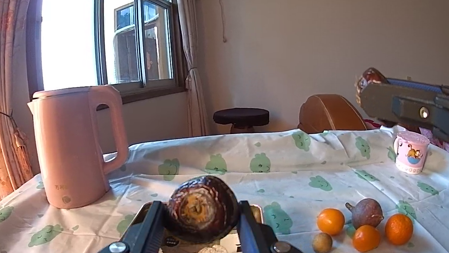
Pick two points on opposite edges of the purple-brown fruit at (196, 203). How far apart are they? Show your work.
True size ~ 3.5 cm
Edges: (188, 180), (211, 241)
Apparent size = sqrt((211 - 188)**2 + (241 - 180)**2) = 65 px
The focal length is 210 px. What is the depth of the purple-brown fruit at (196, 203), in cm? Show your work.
Depth = focal length * true size / apparent size = 210 * 3.5 / 65 = 11.3 cm
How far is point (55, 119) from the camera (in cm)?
29.7
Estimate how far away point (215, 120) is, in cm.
217.8
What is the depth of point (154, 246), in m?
0.090
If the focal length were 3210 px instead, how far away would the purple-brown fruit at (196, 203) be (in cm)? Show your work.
Depth = focal length * true size / apparent size = 3210 * 3.5 / 65 = 172.8 cm
